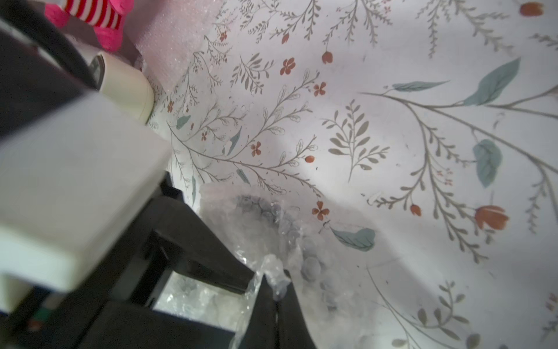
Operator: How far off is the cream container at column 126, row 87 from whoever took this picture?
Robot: 11.7 inches
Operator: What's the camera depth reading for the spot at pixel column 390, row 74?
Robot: 5.3 inches
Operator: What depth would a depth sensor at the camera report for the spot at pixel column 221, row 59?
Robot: 9.9 inches
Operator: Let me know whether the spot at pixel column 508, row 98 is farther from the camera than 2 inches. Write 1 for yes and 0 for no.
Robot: 1
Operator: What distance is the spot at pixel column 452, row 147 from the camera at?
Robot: 4.4 inches
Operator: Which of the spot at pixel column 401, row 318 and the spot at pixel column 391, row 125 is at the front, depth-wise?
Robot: the spot at pixel column 401, row 318
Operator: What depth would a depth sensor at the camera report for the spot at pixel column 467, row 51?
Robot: 4.5 inches
